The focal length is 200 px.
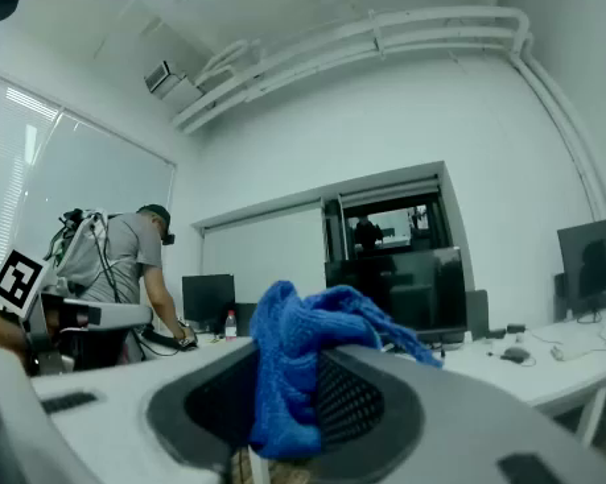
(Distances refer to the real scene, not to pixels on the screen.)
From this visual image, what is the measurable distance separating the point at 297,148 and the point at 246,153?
1.797 feet

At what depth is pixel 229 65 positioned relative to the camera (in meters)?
1.343

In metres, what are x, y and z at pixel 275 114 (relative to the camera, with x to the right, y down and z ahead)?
(-0.252, -1.227, 1.695)

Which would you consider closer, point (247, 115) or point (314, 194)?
point (314, 194)

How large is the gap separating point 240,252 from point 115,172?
1268mm

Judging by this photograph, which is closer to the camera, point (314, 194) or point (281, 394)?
point (281, 394)

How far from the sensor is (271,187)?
58.95 inches

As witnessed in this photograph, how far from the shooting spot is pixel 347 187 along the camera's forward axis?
135.3 cm

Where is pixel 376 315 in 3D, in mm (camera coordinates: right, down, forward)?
(43, 42, 107)

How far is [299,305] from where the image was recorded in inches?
4.11

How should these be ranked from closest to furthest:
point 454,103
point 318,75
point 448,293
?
point 448,293 → point 454,103 → point 318,75

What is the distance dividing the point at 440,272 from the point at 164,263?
195.1 cm

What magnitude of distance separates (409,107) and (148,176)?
2.203 meters

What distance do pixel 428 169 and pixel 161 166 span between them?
87.20 inches

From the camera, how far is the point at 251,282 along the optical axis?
1568 mm

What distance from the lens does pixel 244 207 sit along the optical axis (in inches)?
61.91

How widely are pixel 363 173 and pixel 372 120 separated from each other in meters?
0.452

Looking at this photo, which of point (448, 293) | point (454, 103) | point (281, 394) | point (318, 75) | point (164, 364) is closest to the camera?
point (164, 364)

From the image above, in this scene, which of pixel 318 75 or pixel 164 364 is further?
pixel 318 75

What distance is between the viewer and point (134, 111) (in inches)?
50.30

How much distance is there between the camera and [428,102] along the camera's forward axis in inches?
44.43

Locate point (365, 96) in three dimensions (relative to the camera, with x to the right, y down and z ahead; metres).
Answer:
(0.506, -1.148, 1.346)

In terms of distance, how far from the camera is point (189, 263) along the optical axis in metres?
1.751
